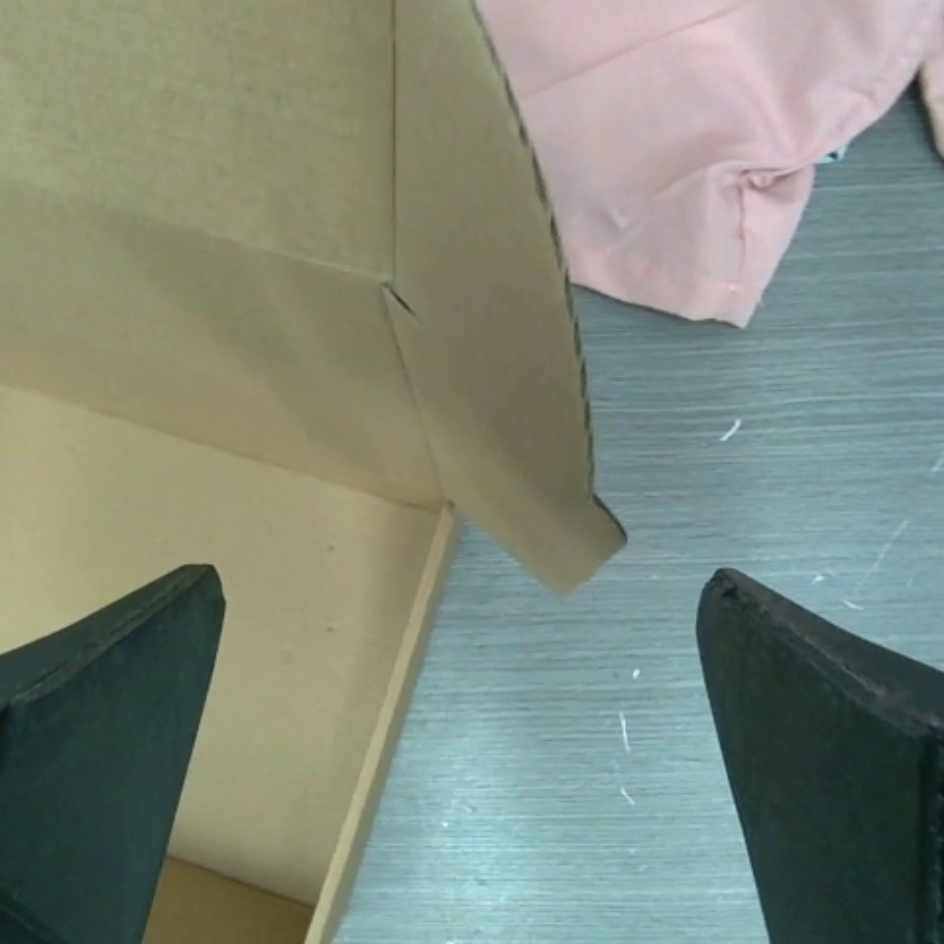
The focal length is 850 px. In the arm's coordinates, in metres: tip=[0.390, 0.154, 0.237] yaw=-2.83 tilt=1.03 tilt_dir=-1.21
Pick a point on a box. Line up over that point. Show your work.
Box: at (164, 217)
Going straight down, the gripper lands at: (502, 600)
Offset right in the picture ~ -0.044 m
Offset up in the picture ~ 0.058 m
Picture right, in the arm's axes = (cos(yaw), sin(yaw)) = (cos(-2.83), sin(-2.83)) = (-0.952, -0.307)
Picture up, in the arm's axes = (-sin(yaw), cos(yaw)) = (0.307, -0.952)
Move = offset right * picture right + offset up * picture up = -0.044 * (-0.952, -0.307) + 0.058 * (0.307, -0.952) = (0.060, -0.042) m
Goal = tip + move = (0.390, 0.154) + (0.060, -0.042) = (0.450, 0.112) m
Length of the move = sqrt(0.060**2 + (-0.042)**2) = 0.073 m
Lined up before moving (within 0.02 m)? 0.073 >= 0.02, so no
